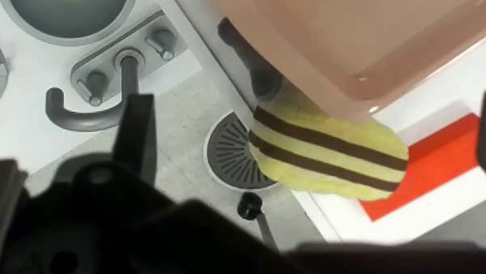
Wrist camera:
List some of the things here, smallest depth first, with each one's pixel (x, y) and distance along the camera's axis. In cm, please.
1. yellow striped plush toy: [293, 141]; 30.6 cm
2. gray round drain: [228, 158]; 131.0 cm

